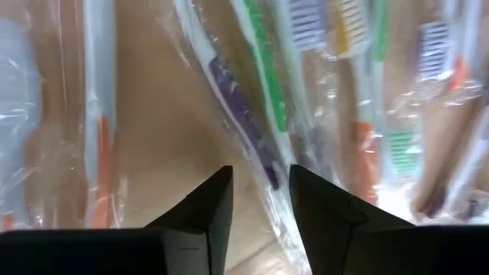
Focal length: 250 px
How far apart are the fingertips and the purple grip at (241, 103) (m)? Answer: The gap is 0.035 m.
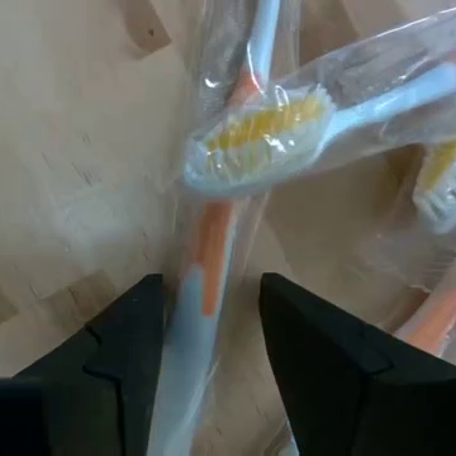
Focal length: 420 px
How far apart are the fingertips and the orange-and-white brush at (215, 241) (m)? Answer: The gap is 0.018 m.
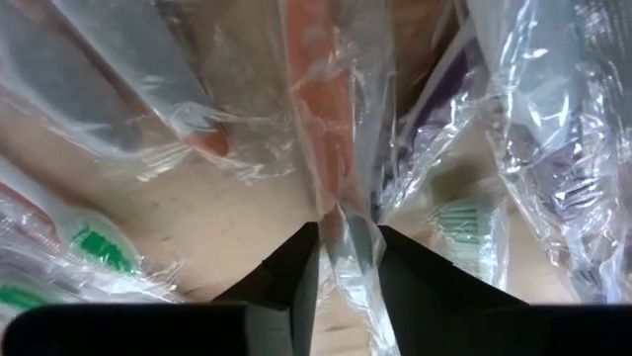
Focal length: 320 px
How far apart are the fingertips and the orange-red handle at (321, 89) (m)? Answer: The gap is 0.056 m.
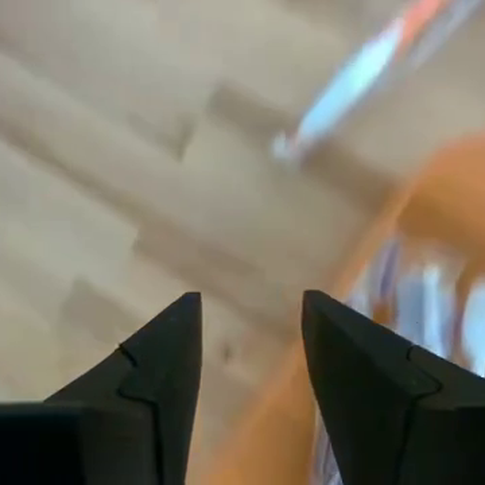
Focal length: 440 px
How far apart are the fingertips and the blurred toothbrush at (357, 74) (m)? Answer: The gap is 0.143 m.
